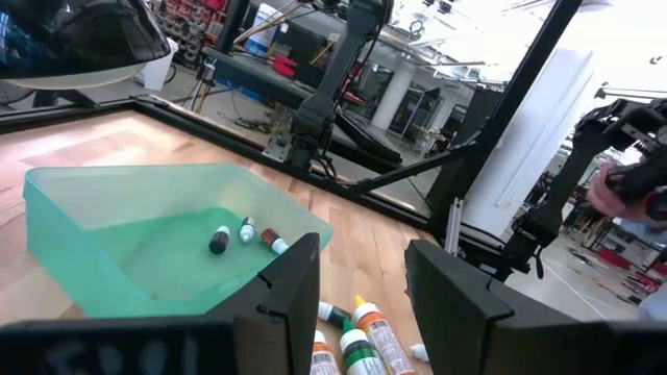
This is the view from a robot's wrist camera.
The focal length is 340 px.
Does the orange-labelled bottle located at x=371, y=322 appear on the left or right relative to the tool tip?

right

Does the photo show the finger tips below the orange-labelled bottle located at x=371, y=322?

no

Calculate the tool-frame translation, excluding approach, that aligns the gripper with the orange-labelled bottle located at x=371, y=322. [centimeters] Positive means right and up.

(2.4, -18.1)

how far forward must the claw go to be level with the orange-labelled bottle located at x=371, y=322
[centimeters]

17.3

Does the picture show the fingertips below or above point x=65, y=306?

above

